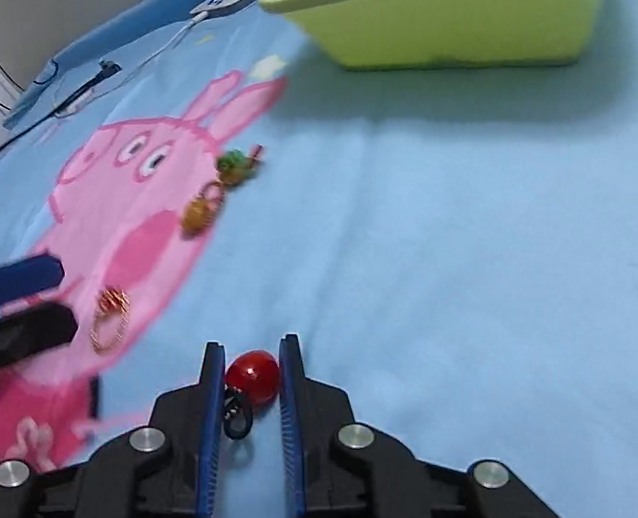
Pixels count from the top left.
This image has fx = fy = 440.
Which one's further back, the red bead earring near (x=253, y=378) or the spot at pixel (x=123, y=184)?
spot at pixel (x=123, y=184)

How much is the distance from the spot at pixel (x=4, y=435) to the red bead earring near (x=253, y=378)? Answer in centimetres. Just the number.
15.0

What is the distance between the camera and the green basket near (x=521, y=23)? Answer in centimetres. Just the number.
13.7

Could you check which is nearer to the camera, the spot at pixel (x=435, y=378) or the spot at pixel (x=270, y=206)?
spot at pixel (x=435, y=378)

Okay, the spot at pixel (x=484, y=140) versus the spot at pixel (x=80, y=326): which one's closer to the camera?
spot at pixel (x=484, y=140)

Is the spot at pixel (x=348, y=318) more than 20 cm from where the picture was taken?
no

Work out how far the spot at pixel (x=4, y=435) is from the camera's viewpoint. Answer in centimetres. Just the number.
16.3

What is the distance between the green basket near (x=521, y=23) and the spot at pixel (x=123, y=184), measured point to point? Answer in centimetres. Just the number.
23.2

